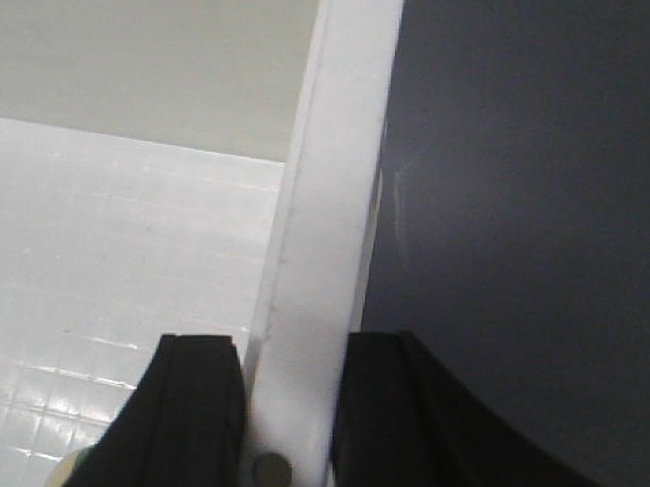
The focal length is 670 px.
Q1. What's the camera depth reading for the spot at pixel (60, 326) in centimeters? Just the number.
A1. 33.7

Q2. Estimate the distance between the camera and the spot at pixel (433, 392). Use centimeters. Just the number.
A2. 9.8

Q3. Let me know the depth of the spot at pixel (265, 118). Use centimeters. Just the number.
A3. 30.9

